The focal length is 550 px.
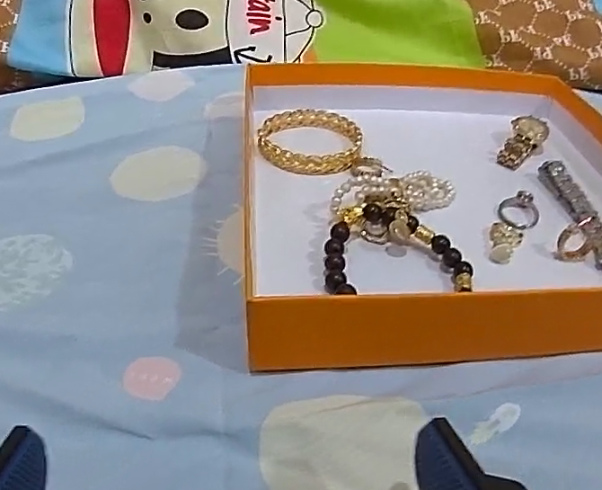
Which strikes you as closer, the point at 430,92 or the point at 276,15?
the point at 430,92

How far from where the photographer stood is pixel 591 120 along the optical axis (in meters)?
0.298

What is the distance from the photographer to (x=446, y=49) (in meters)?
0.448

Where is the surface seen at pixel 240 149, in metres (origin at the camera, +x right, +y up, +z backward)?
(-0.032, 0.052, -0.295)

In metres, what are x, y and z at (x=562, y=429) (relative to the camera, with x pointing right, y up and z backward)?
(0.087, -0.058, -0.159)

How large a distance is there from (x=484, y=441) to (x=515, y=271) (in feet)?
0.289

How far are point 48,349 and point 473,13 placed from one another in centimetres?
42.3

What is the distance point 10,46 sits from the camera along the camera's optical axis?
16.31 inches

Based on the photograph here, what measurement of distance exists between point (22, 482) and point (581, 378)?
0.176 m

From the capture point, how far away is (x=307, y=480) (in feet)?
0.485

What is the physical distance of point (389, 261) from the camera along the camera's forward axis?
22.5 cm

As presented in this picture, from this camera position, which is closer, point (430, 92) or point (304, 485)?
point (304, 485)

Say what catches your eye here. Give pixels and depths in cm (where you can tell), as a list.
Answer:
- stiff gold bangle (310, 142)
- orange box (497, 322): 17.0 cm

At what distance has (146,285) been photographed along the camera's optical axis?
21.0cm

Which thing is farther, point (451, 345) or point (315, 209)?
point (315, 209)

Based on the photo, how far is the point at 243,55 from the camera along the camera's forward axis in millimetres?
427

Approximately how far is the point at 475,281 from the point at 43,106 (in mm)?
295

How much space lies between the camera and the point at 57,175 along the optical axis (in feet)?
0.898
